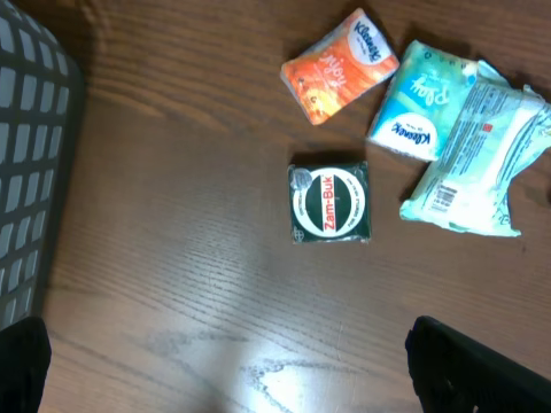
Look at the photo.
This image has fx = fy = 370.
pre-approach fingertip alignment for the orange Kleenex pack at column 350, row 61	0.091 metres to the right; 0.049 metres up.
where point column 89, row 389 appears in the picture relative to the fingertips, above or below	Below.
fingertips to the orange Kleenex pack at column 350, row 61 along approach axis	0.217 metres.
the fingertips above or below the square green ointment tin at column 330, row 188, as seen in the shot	Below.
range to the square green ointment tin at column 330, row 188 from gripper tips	0.220 metres.
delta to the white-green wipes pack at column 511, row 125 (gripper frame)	0.196 metres to the right; 0.011 metres up; 0.181 metres forward.
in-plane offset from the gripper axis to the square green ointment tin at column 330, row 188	0.083 metres to the right; 0.044 metres down.
